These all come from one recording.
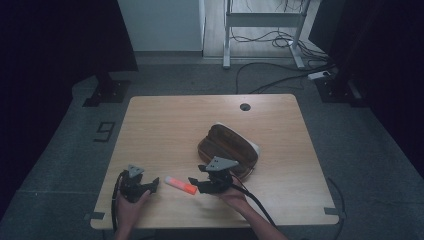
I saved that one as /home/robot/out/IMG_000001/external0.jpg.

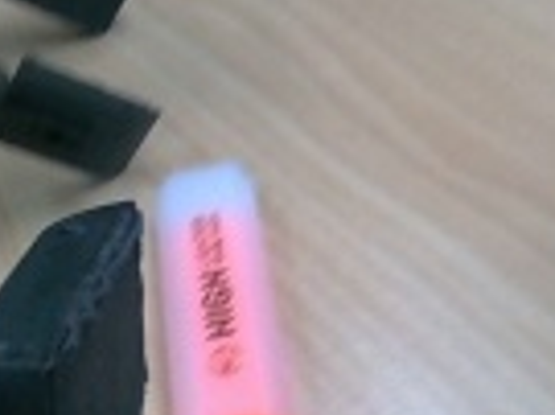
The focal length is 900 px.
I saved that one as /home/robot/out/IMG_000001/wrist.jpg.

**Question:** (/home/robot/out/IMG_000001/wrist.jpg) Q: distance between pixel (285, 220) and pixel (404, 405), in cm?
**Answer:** 6.4 cm.

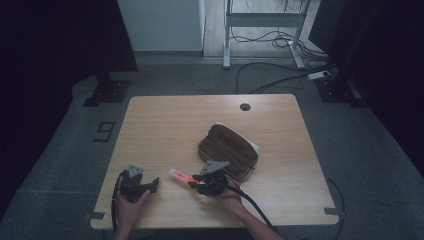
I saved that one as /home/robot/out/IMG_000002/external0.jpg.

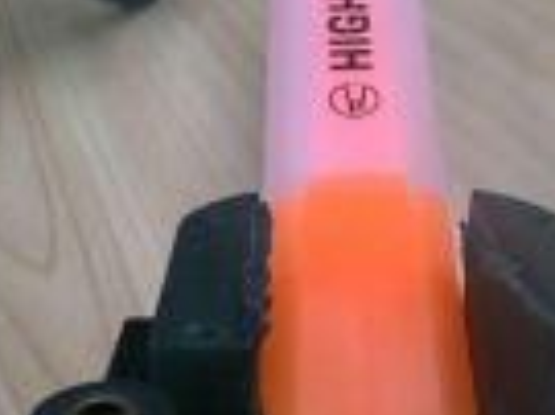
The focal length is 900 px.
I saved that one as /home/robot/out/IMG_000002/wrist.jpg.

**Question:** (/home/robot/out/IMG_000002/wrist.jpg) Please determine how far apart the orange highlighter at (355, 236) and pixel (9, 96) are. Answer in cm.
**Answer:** 13.5 cm.

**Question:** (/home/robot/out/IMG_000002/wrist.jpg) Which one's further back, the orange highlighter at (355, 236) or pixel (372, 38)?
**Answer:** Pixel (372, 38).

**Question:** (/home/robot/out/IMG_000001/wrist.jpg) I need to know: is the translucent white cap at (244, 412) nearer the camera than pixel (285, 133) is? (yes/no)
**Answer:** Yes.

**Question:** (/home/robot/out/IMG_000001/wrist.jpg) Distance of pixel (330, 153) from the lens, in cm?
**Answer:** 24.7 cm.

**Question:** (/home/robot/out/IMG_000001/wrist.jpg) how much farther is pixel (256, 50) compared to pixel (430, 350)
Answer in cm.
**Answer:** 9.3 cm.

